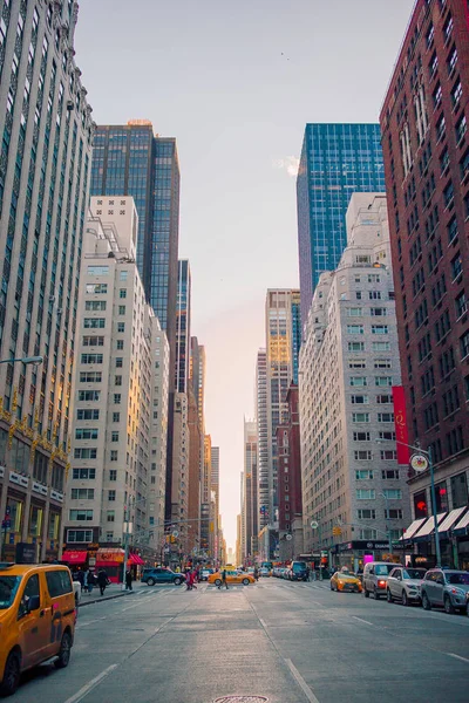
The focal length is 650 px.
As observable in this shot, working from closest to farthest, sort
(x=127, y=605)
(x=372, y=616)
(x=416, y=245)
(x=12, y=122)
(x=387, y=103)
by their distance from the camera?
1. (x=372, y=616)
2. (x=127, y=605)
3. (x=12, y=122)
4. (x=416, y=245)
5. (x=387, y=103)

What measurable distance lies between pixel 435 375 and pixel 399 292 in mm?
16048

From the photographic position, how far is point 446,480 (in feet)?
174

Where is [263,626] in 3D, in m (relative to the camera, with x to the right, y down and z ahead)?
(0.92, 8.81, 20.83)

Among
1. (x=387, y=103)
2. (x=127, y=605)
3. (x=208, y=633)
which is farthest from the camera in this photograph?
(x=387, y=103)

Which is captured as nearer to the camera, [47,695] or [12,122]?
[47,695]

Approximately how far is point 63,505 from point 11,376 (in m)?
20.0

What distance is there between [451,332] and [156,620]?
3691 cm

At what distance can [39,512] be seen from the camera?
190 ft

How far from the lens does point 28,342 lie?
179 ft

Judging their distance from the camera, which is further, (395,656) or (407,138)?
(407,138)

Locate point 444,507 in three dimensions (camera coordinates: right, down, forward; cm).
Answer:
(1730, 1287, 5344)

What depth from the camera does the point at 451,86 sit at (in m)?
53.4

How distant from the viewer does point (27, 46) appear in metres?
53.5

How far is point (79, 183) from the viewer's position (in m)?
73.1

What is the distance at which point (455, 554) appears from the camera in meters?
48.1

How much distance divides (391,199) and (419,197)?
12.1 meters

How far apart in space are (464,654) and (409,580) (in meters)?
18.2

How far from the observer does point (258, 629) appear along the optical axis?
19750 mm

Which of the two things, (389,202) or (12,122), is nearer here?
(12,122)

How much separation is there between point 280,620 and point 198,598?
2067 centimetres

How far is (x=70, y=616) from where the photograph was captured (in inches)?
549

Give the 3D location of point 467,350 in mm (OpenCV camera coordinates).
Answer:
(17902, -45, 50000)
